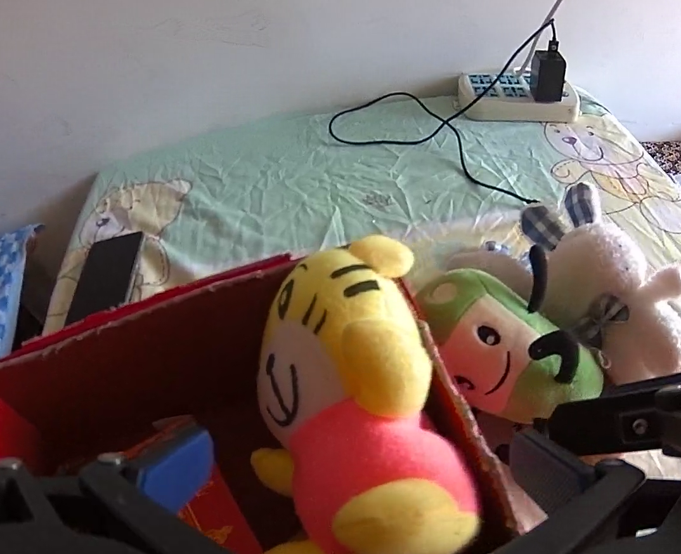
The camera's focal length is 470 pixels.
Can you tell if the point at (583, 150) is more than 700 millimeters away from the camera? no
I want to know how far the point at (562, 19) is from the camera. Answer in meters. The range from the camera to the point at (562, 19) is 0.57 meters.
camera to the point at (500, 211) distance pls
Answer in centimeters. Relative to the camera, the point at (500, 211) sits at a depth of 47 centimeters.
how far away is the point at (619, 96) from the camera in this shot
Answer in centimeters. The estimated depth of the point at (619, 96) from the camera is 67 centimeters.
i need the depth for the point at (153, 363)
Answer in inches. Relative to the camera, the point at (153, 363) sits at a depth of 11 inches.
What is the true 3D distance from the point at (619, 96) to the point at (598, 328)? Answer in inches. The straight-line distance between the point at (619, 96) and the point at (598, 328) is 24 inches.
